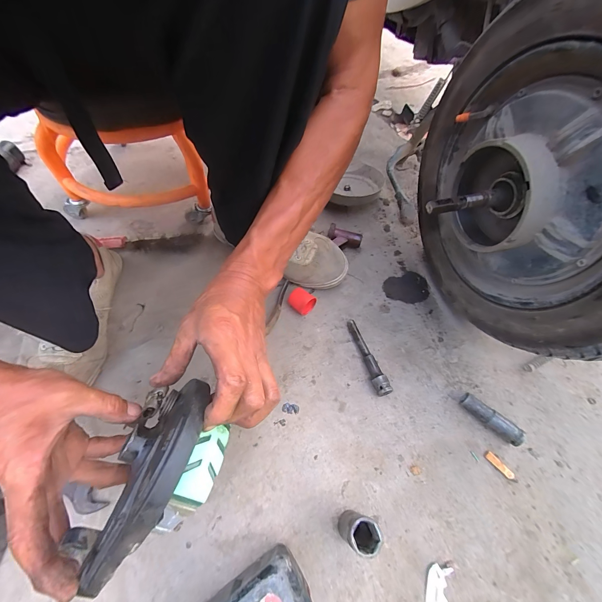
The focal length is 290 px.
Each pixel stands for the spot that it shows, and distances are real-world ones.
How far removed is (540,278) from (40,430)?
519mm

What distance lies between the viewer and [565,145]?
0.261m

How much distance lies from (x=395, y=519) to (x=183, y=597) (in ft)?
0.775

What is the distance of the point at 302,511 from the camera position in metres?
0.330

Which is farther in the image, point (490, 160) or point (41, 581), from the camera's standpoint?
point (490, 160)

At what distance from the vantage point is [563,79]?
263 millimetres

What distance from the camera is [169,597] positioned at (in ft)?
0.949

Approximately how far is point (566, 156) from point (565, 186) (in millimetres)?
28

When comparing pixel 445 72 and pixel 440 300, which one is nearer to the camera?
pixel 440 300

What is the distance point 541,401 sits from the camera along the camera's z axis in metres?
0.409

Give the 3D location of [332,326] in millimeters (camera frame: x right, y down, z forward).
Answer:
(52, 42, 463)

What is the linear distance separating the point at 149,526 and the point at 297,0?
0.320 meters

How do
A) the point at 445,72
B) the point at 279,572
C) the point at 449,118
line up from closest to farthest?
the point at 279,572
the point at 449,118
the point at 445,72

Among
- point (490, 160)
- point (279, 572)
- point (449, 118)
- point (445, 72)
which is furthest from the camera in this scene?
point (445, 72)

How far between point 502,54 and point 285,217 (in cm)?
28.5

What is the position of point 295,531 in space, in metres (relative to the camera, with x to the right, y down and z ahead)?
(-0.006, 0.258, 0.320)

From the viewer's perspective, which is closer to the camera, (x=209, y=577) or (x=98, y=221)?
(x=209, y=577)

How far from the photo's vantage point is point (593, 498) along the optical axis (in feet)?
1.141

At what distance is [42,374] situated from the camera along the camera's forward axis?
247mm

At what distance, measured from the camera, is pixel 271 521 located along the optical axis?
1.062ft

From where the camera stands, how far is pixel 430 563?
30.9 cm

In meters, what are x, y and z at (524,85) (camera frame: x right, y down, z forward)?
(0.237, -0.228, 0.302)

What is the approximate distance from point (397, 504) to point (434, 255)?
371 millimetres
